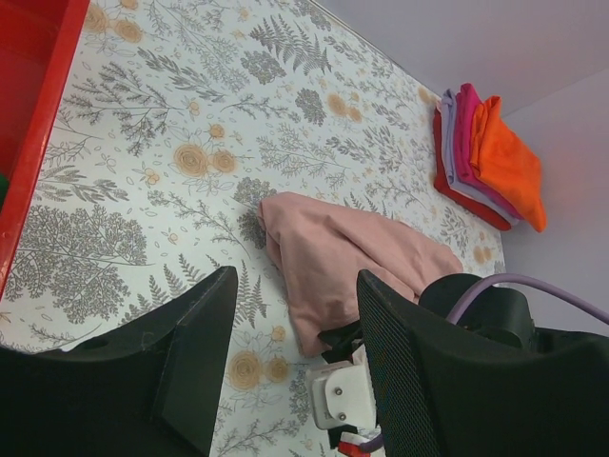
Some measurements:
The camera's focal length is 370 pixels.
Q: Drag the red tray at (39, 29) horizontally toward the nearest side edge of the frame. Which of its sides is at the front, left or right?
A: Left.
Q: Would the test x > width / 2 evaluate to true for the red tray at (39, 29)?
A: No.
